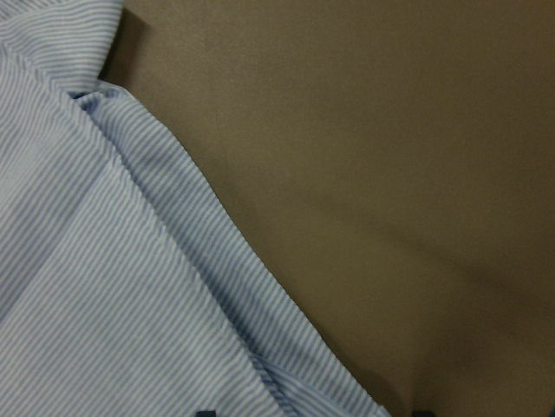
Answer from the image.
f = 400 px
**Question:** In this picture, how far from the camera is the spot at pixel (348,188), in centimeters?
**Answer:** 16.0 cm

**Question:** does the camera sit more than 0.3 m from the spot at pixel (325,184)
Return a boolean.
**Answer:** false

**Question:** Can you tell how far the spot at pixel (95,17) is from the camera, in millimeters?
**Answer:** 177 mm

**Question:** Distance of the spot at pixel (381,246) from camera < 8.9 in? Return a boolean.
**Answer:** true

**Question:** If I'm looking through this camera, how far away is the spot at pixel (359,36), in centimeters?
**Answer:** 16.7 cm

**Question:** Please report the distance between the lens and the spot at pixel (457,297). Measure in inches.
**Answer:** 5.8 in

